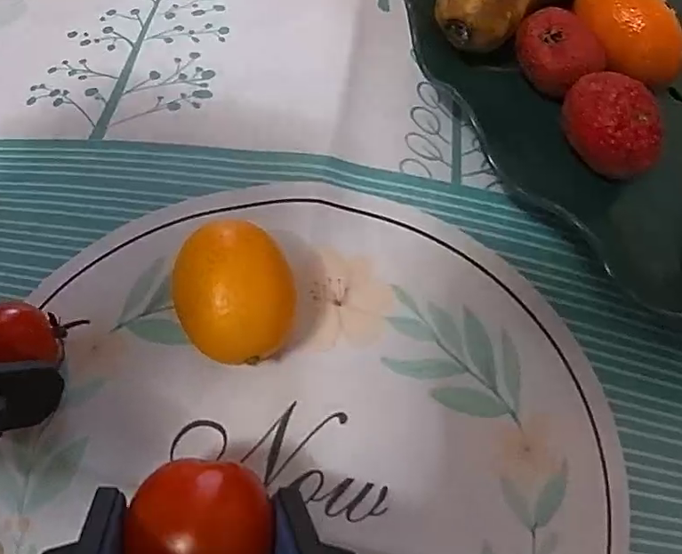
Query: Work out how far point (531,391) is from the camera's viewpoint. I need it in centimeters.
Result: 14.2
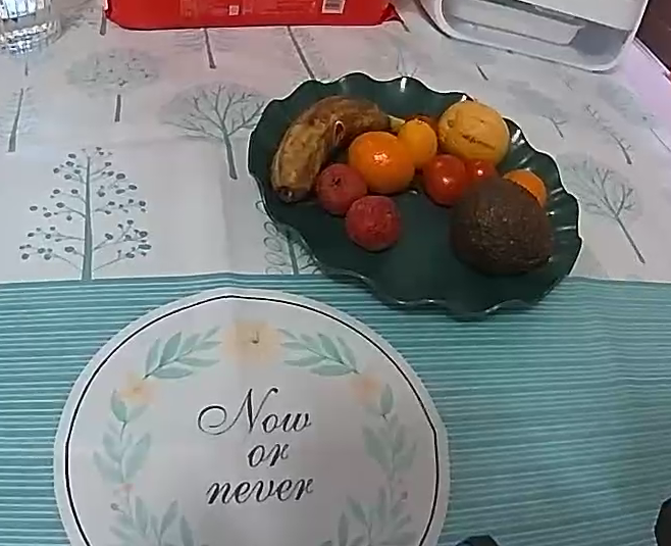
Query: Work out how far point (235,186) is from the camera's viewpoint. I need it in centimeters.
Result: 42.9
